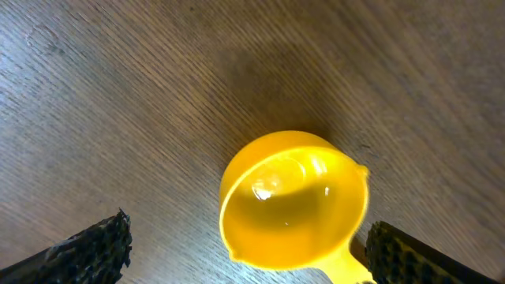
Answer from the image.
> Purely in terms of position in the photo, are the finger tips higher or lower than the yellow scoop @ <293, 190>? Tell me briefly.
In the photo, the finger tips appear lower than the yellow scoop @ <293, 190>.
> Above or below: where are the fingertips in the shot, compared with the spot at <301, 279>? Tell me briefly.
In the shot, the fingertips are above the spot at <301, 279>.
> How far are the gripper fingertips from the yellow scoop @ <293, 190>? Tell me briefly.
About 4.6 centimetres from the yellow scoop @ <293, 190>.
